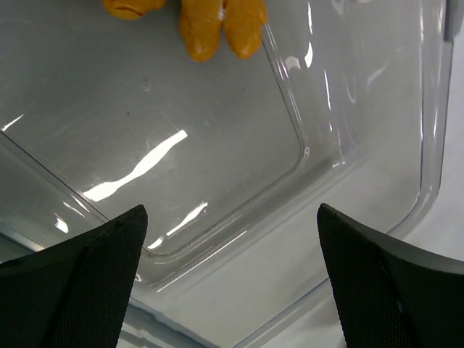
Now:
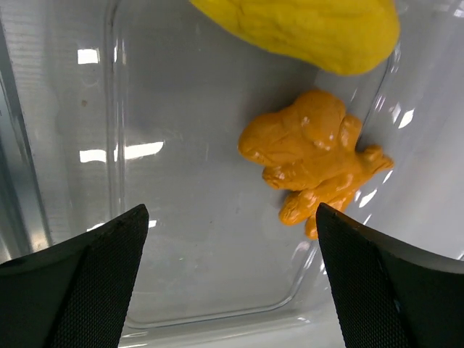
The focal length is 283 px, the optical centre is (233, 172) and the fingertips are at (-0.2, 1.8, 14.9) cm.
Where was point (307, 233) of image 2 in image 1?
[237, 52]
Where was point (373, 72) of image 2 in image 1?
out of view
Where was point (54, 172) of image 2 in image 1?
out of view
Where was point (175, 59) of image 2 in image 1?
out of view
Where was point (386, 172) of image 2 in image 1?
out of view
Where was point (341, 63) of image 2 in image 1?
out of view
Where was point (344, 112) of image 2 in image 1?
out of view
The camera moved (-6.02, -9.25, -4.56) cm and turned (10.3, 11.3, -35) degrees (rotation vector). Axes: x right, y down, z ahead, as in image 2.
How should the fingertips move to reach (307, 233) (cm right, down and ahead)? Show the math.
Same point in image 1: (237, 52)
Lens distortion: small
Without the rotation = (237, 52) rotated by (-10.3, -11.3, 35) degrees = (235, 112)
Shift in y = 112 - 233 = -121 px
Pixels from centre = 112 - 172 = -60 px
Depth = (focal length · move down - pixels from centre · move ahead) / shift = (283 · (-9.25) - (-60) · (-4.56)) / (-121) = (-2617.75 - 273.6) / (-121) = -2891.35 / (-121) = 23.9 cm
Right of the camera = (x - centre x) · depth / focal length = (307 - 233) · 23.9 / 283 = 6.2 cm
Down from the camera = (y - centre y) · depth / focal length = (233 - 172) · 23.9 / 283 = 5.2 cm
From the fingertips = (right, down, depth) - fingertips = (6.2, 5.2, 23.9) - (-0.2, 1.8, 14.9) = (6.4, 3.4, 9.0) cm
If I closed now, would that point be between the fingertips? no
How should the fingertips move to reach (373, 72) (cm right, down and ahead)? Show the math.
Same point in image 1: out of view, so can't triangulate
Estimated depth ≈ 19.2 cm
Right of the camera = (x - centre x) · depth / focal length = (373 - 233) · 19.2 / 283 = 9.5 cm
Down from the camera = (y - centre y) · depth / focal length = (72 - 172) · 19.2 / 283 = -6.8 cm
From the fingertips = (right, down, depth) - fingertips = (9.5, -6.8, 19.2) - (-0.2, 1.8, 14.9) = (9.7, -8.6, 4.3) cm
If I closed now, would that point be between the fingertips? no
